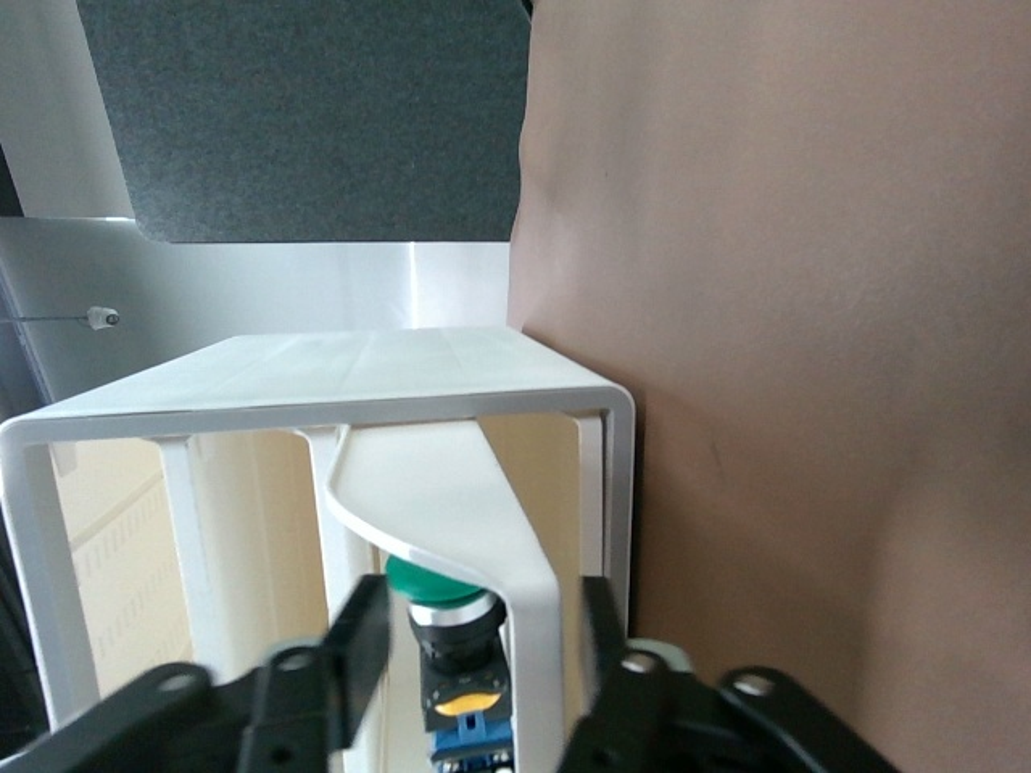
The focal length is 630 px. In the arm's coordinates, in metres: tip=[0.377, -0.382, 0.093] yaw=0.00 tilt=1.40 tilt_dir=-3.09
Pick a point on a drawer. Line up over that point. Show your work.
Drawer: pixel (485, 549)
Where the gripper would land: (818, 592)
Offset right in the picture ≈ -0.002 m
Offset up in the picture ≈ 0.021 m
Picture right, in the arm's axes = (cos(yaw), sin(yaw)) = (cos(0.00), sin(0.00)) = (1.000, 0.000)
Picture up, in the arm's axes = (-sin(yaw), cos(yaw)) = (0.000, 1.000)
Move = offset right * picture right + offset up * picture up = -0.002 * (1.000, 0.000) + 0.021 * (0.000, 1.000) = (-0.002, 0.021) m
Target = tip + move = (0.377, -0.382) + (-0.002, 0.021) = (0.375, -0.361) m
Distance to move = sqrt((-0.002)^2 + 0.021^2) = 0.021 m
Already lined up (within 0.02 m)? 0.021 >= 0.02, so no
